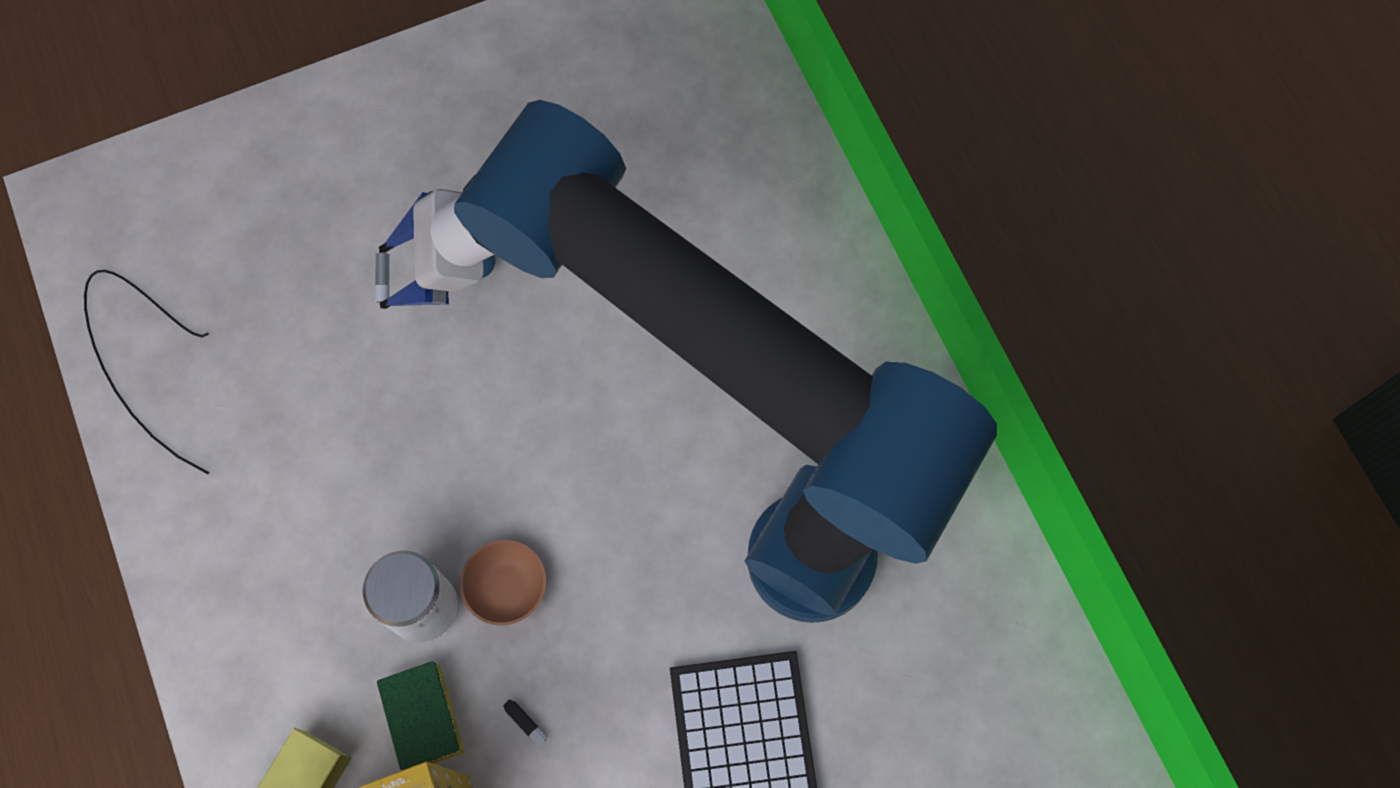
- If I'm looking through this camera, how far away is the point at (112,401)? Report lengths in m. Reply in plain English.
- I'd estimate 1.49 metres.
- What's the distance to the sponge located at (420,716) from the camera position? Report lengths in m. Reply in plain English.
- Its depth is about 1.35 metres.
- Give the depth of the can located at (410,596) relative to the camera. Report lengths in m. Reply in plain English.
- Looks like 1.31 metres.
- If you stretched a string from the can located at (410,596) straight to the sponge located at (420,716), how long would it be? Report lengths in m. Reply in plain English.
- Estimated: 0.13 metres.
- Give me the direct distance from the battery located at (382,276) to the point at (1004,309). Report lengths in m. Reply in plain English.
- About 1.20 metres.
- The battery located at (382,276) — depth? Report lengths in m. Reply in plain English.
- 1.39 metres or so.
